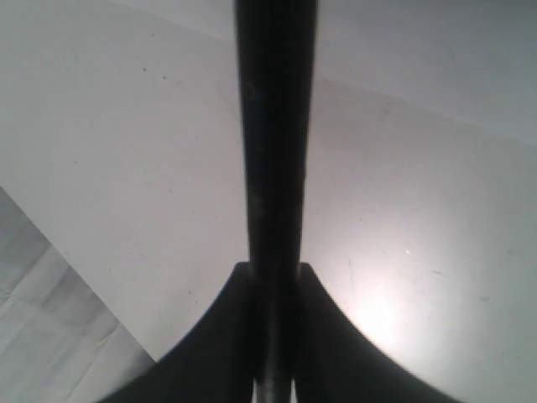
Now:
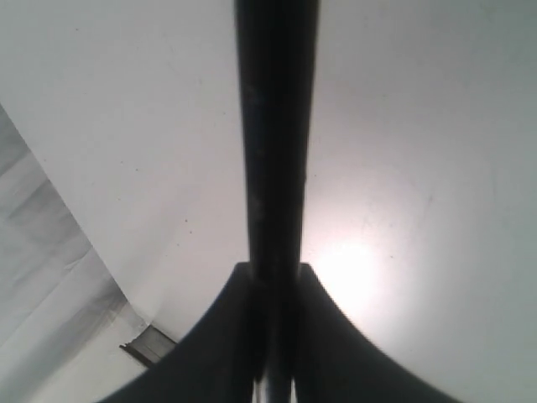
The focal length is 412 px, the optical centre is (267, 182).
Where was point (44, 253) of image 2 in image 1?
[75, 334]
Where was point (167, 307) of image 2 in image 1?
hidden
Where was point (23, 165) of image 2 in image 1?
[49, 257]
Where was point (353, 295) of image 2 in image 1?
hidden
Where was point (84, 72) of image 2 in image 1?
[86, 188]
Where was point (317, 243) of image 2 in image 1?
hidden
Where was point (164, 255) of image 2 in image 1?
[179, 322]
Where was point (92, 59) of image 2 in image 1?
[91, 179]
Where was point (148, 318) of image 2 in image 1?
hidden
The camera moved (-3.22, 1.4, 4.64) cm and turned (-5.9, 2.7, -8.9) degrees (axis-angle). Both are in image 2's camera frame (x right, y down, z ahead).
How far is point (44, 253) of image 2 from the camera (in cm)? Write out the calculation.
Match in image 1: (75, 334)
Lens distortion: small
Corrected for the turn = (75, 334) rotated by (5.9, -2.7, 8.9) degrees = (39, 258)
Disparity in x = 39 - 44 = -5 px, too small to triangulate
Estimated depth ≈ 59.3 cm
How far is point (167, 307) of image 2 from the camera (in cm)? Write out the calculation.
Match in image 1: hidden, so can't triangulate
Estimated depth ≈ 56.3 cm
